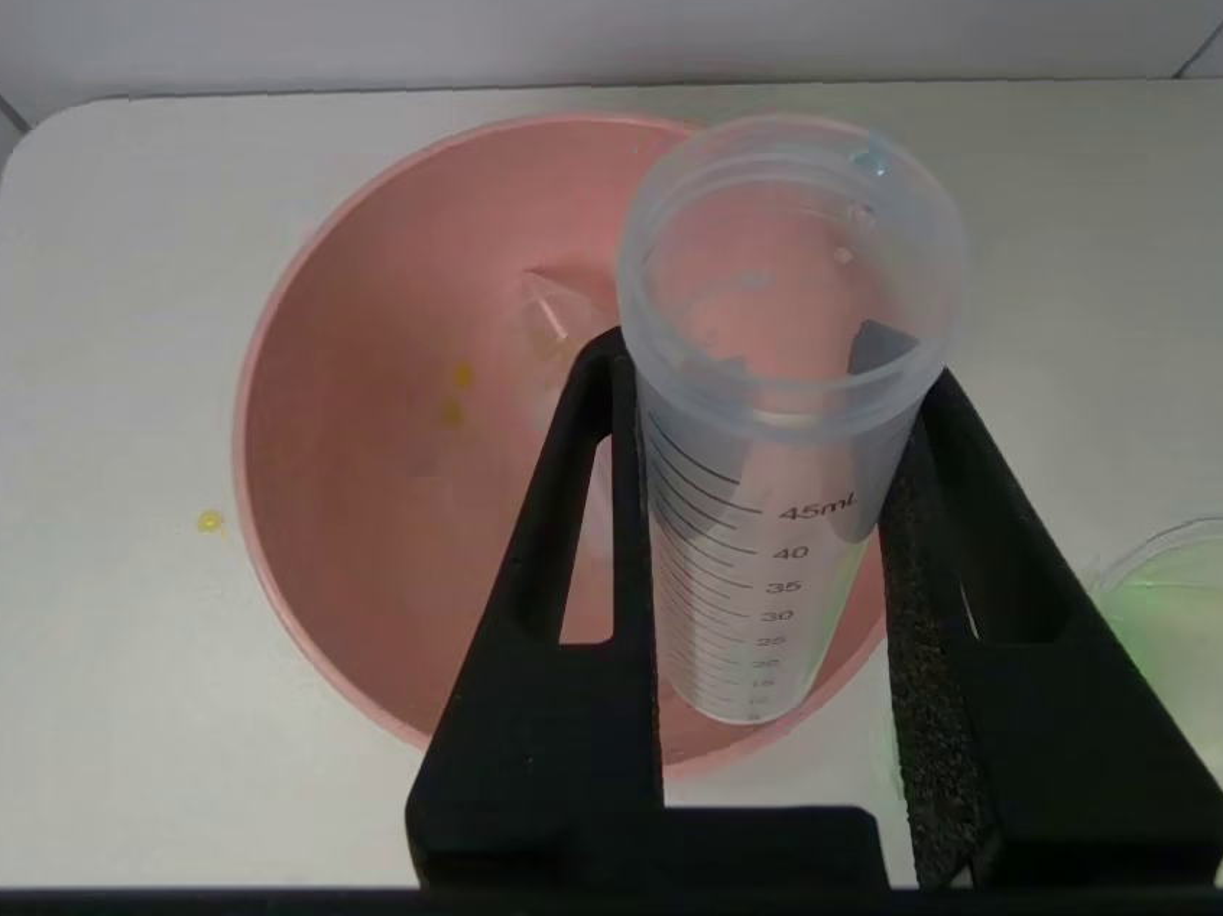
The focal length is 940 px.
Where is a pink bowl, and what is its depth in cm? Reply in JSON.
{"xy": [385, 429], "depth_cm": 24.5}
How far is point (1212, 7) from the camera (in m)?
0.307
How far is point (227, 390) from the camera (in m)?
0.283
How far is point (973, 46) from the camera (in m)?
0.317
